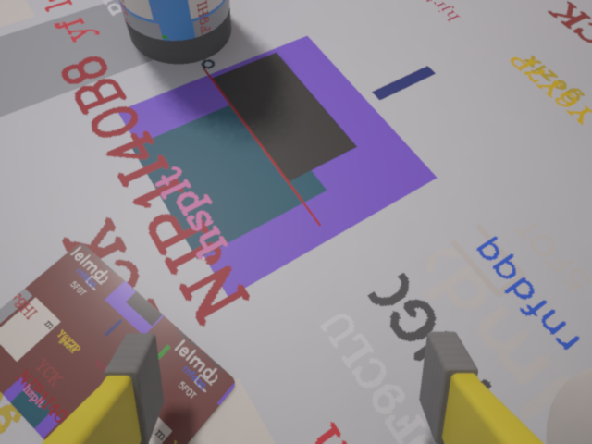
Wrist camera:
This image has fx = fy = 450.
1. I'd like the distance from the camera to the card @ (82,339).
approximately 16.5 cm
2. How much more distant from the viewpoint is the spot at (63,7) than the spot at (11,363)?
approximately 8.9 cm
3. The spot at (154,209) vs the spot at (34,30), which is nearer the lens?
the spot at (154,209)
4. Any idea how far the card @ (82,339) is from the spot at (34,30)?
approximately 17.3 cm
